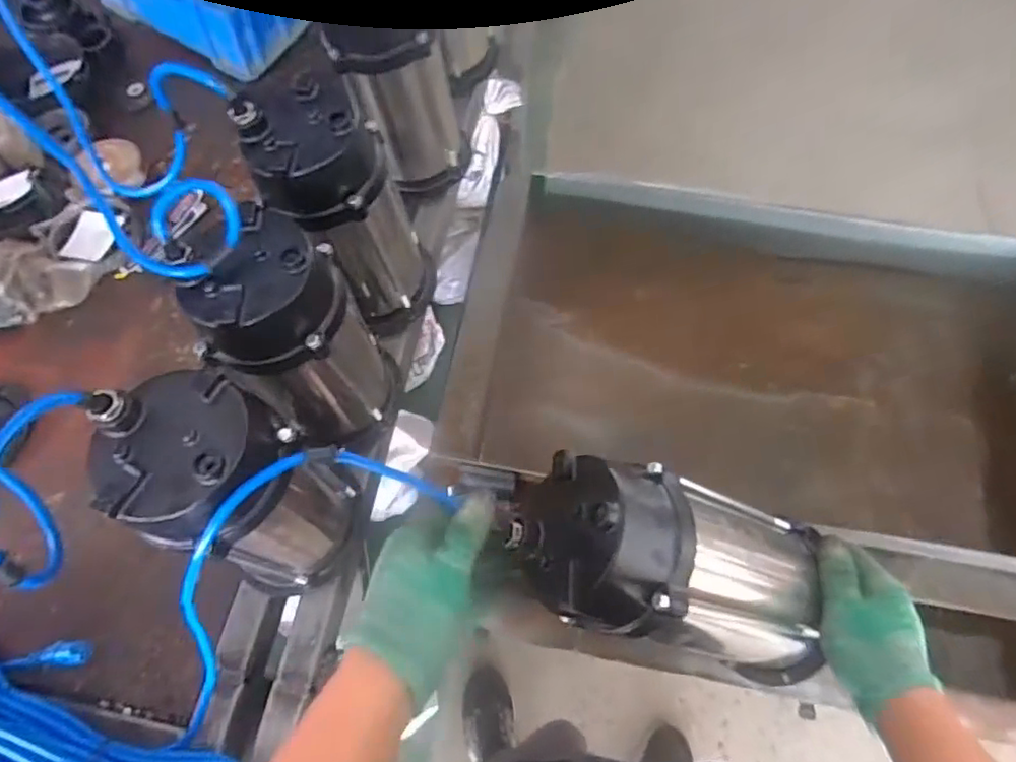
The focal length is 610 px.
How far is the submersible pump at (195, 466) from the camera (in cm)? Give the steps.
Opposite edges: (87, 415), (353, 517)
Physical span ~ 24.2 cm
Span in pixels = sqrt((353 - 87)**2 + (517 - 415)**2) = 285 px
Depth = focal length * physical span / span in pixels = 610 * 24.2 / 285 = 51.8 cm
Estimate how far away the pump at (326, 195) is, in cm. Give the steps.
Opposite edges: (271, 77), (398, 332)
Physical span ~ 29.8 cm
Span in pixels = sqrt((398 - 271)**2 + (332 - 77)**2) = 285 px
Depth = focal length * physical span / span in pixels = 610 * 29.8 / 285 = 63.8 cm
